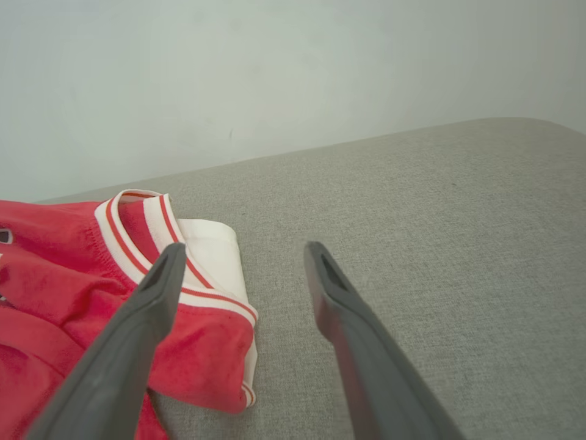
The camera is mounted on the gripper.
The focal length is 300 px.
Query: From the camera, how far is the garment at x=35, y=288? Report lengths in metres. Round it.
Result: Approximately 0.13 m.
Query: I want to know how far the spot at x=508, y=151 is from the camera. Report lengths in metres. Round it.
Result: Somewhere near 0.32 m.
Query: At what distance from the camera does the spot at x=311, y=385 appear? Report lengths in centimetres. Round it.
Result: Depth: 15 cm.
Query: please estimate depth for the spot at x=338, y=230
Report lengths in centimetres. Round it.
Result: Roughly 24 cm.
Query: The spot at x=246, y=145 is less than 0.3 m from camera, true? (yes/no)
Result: no
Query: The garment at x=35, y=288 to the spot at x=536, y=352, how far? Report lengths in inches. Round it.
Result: Straight line: 10 in.
